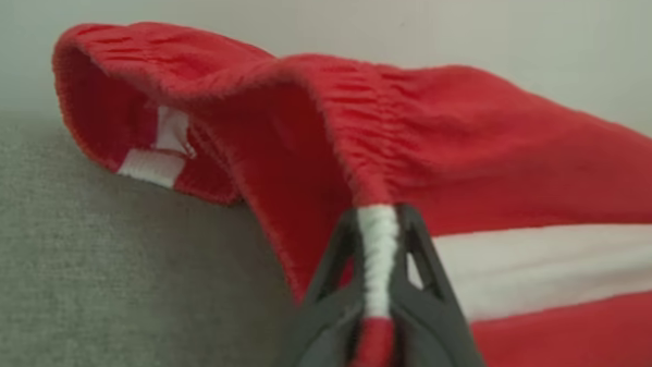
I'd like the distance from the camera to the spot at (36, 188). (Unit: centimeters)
It's roughly 14.0 centimeters from the lens.
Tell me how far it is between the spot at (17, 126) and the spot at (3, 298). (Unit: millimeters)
I'd say 75 millimeters.
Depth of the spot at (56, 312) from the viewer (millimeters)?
Looks like 109 millimeters.
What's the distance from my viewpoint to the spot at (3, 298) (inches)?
The spot at (3, 298) sits about 4.2 inches away.
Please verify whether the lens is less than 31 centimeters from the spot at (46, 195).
yes
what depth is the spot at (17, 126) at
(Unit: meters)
It's about 0.163 meters away.
